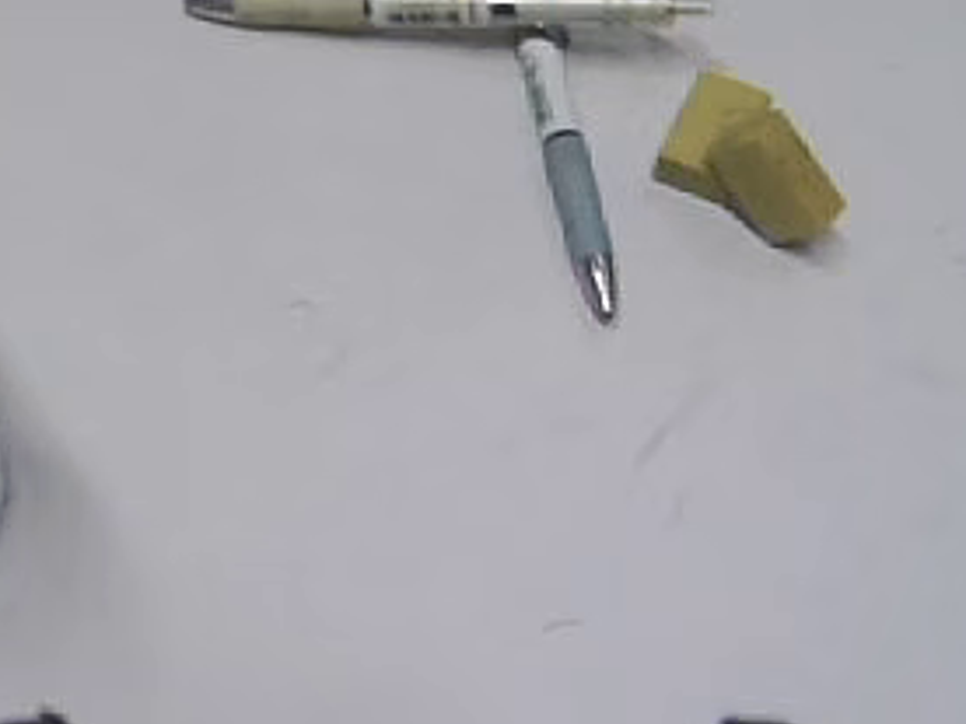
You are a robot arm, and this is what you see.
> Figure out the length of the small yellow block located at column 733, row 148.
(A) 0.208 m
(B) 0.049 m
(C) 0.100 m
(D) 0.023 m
(B)
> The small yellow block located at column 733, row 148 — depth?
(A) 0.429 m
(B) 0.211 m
(A)
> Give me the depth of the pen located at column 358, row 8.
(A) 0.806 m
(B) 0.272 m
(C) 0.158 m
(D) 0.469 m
(D)
